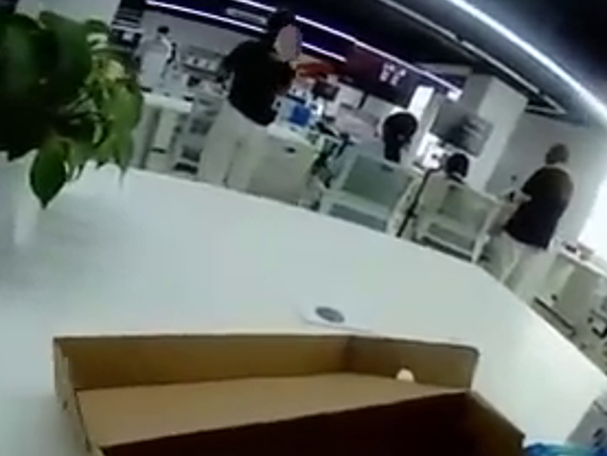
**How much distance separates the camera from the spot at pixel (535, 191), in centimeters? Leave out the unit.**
315.0

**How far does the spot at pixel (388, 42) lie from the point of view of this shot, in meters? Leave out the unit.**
6.039

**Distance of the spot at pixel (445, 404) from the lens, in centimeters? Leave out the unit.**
32.4

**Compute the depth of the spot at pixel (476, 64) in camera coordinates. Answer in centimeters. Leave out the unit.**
550.6

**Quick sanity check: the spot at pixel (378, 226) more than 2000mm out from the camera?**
Yes.

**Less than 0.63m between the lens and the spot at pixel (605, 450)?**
Yes.

